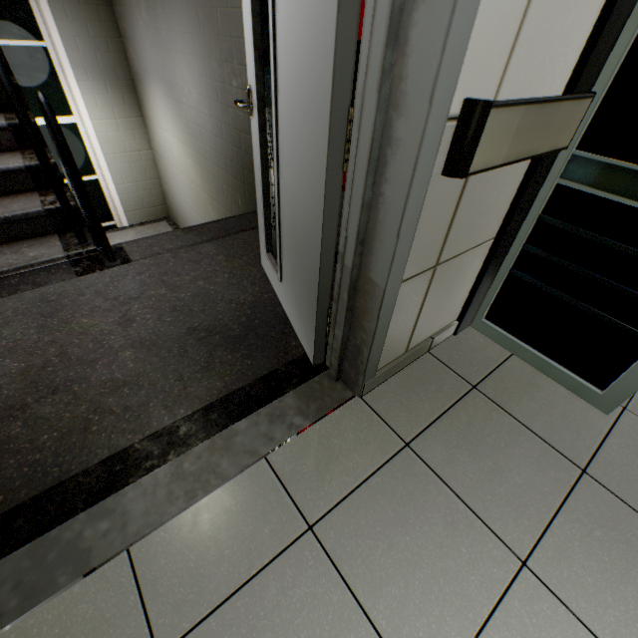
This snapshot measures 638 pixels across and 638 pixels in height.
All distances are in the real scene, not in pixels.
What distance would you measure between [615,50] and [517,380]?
133cm

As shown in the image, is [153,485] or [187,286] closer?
[153,485]

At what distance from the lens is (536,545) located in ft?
3.56

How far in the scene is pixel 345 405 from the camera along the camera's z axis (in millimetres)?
1452

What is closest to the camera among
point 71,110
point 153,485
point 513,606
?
point 513,606

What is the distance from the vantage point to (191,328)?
5.76ft

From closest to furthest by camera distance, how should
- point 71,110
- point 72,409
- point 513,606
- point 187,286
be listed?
point 513,606, point 72,409, point 187,286, point 71,110

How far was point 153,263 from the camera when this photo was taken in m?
2.20

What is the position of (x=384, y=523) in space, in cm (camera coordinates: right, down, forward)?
(23, 71, 111)

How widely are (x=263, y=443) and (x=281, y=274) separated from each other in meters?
0.89

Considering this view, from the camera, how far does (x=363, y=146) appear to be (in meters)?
0.87

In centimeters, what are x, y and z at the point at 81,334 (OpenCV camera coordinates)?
(-125, 8, 168)

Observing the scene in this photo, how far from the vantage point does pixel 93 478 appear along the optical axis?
116cm

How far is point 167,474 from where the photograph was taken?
119cm

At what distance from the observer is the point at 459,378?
1605 mm

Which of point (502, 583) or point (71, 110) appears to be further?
point (71, 110)

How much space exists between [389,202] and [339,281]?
1.34 ft

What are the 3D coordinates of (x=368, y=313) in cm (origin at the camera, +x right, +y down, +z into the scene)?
(18, -2, 119)

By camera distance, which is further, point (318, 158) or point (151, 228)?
point (151, 228)

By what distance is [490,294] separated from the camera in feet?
5.65

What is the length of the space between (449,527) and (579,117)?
1.54 meters

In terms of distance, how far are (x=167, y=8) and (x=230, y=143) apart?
1.49 m

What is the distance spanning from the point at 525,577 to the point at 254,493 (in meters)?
0.92
